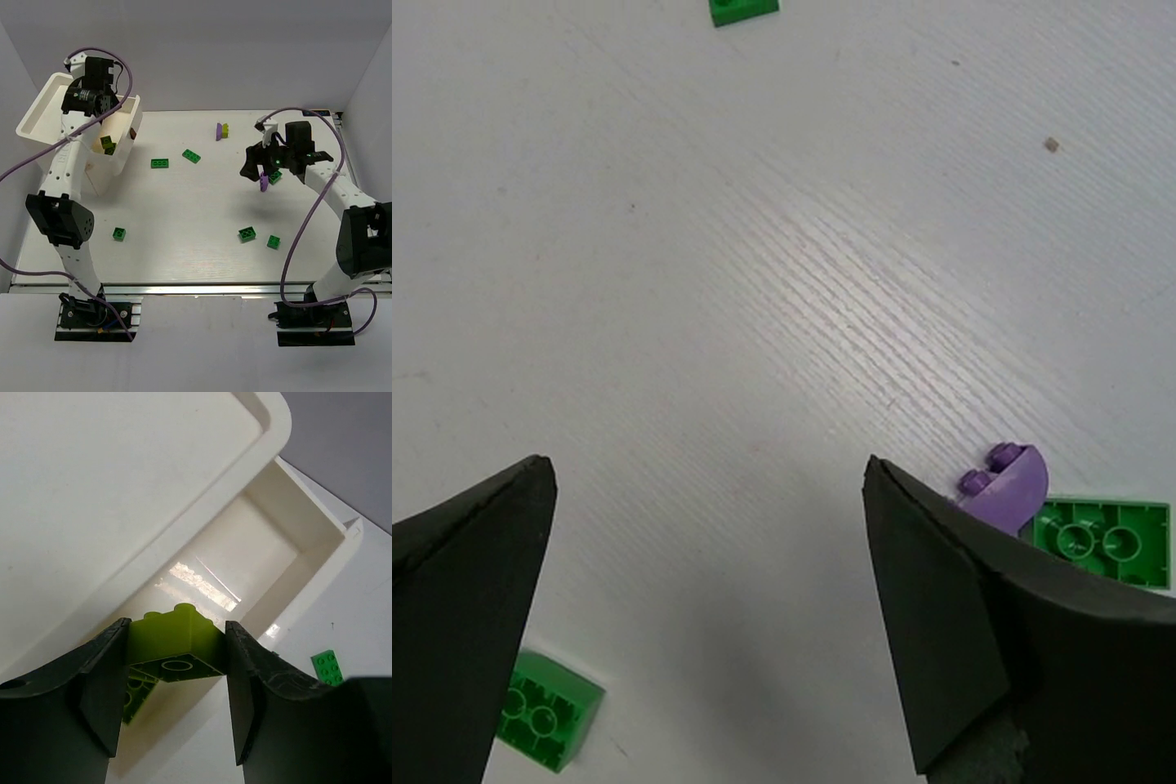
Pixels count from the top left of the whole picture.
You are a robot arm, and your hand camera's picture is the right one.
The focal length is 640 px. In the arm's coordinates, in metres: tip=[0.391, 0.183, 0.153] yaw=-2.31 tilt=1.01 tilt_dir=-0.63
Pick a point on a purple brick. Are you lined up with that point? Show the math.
Purple brick: pixel (1005, 486)
Going straight down, the gripper lands at: (777, 474)
Gap right in the picture ~ 0.088 m
Gap up in the picture ~ -0.003 m
Picture right, in the arm's axes = (cos(yaw), sin(yaw)) = (cos(-2.31), sin(-2.31)) = (-0.674, -0.739)
Picture up, in the arm's axes = (-sin(yaw), cos(yaw)) = (0.739, -0.674)
Move = gap right * picture right + gap up * picture up = 0.088 * (-0.674, -0.739) + (-0.003) * (0.739, -0.674) = (-0.062, -0.063) m
Target = tip + move = (0.391, 0.183) + (-0.062, -0.063) = (0.329, 0.120) m
Distance to move = sqrt((-0.062)**2 + (-0.063)**2) = 0.088 m
Lined up (within 0.02 m)? 0.088 >= 0.02, so no
